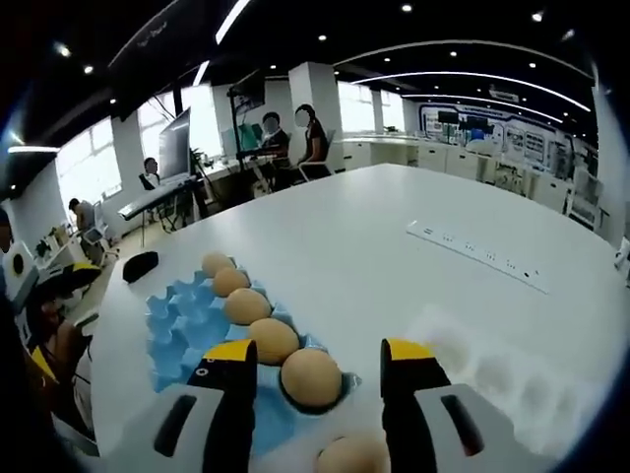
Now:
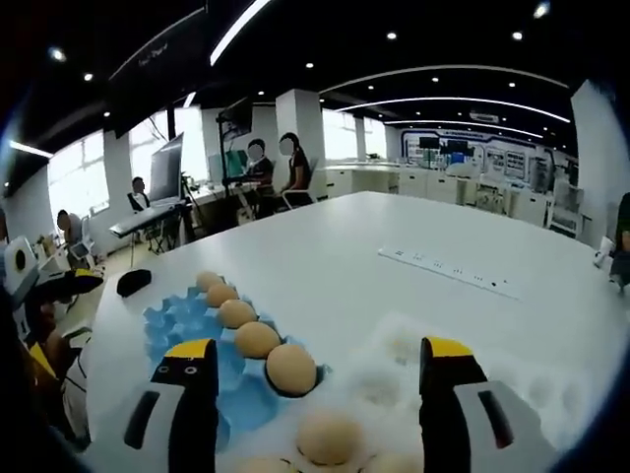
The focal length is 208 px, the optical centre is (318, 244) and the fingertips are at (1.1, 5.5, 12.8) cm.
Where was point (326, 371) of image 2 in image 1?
[354, 381]
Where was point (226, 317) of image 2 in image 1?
[234, 311]
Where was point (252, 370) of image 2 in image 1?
[265, 379]
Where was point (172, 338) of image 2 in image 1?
[175, 333]
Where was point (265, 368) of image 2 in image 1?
[280, 377]
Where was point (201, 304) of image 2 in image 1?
[207, 293]
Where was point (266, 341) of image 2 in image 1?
[281, 342]
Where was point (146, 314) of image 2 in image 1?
[149, 304]
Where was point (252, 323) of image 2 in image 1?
[265, 320]
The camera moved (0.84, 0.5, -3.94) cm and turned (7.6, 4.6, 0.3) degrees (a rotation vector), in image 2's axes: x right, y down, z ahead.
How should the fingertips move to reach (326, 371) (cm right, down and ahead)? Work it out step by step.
Same point in image 1: (354, 381)
Lens distortion: too large to triangulate
Depth ≈ 14.7 cm
Right of the camera ≈ 0.6 cm
Down from the camera ≈ 10.3 cm
From the fingertips = (right, down, depth) − fingertips = (0.6, 10.3, 14.7) − (1.1, 5.5, 12.8) = (-0.5, 4.8, 1.9) cm
Between the fingers? no
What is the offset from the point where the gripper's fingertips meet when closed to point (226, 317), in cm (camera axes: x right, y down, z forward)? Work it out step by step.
Same point in image 1: (234, 311)
Lens distortion: too large to triangulate
Depth ≈ 18.9 cm
Right of the camera ≈ -9.4 cm
Down from the camera ≈ 7.5 cm
From the fingertips = (right, down, depth) − fingertips = (-9.4, 7.5, 18.9) − (1.1, 5.5, 12.8) = (-10.5, 2.0, 6.1) cm
Between the fingers? no
